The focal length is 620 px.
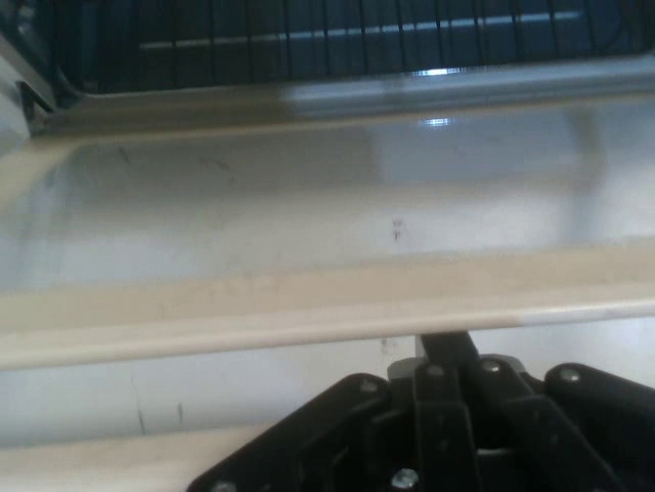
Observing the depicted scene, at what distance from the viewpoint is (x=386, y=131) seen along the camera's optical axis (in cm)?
41.7

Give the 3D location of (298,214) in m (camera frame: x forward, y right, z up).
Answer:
(0.402, -0.019, 0.020)

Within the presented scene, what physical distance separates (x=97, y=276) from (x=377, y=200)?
0.18m

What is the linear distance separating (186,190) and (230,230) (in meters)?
0.04

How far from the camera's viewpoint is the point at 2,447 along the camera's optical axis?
36.7 cm

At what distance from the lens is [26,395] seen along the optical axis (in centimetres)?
37.3

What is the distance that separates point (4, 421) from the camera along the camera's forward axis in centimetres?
36.9

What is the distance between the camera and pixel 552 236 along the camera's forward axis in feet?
1.31

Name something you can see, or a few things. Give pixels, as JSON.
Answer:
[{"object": "handle bar", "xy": [307, 322]}, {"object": "wire rack", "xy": [337, 35]}]

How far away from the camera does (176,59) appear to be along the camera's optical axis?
40.9 centimetres

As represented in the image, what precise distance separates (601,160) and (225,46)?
259 millimetres

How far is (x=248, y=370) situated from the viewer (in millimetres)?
379

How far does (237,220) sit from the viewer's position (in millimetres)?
401

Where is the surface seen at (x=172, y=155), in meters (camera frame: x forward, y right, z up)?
(0.411, -0.103, 0.060)

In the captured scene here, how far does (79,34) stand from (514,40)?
27.8 cm
